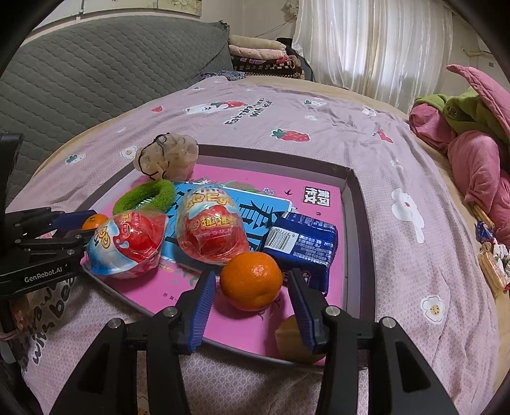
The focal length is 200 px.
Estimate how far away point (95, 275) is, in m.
0.11
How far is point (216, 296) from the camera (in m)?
0.13
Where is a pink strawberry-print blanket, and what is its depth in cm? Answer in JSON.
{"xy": [402, 218], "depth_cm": 19.9}
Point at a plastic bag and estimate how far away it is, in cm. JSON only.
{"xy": [209, 231], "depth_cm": 12.8}
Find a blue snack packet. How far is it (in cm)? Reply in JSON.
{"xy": [303, 242], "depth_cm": 13.9}
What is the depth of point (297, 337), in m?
0.08
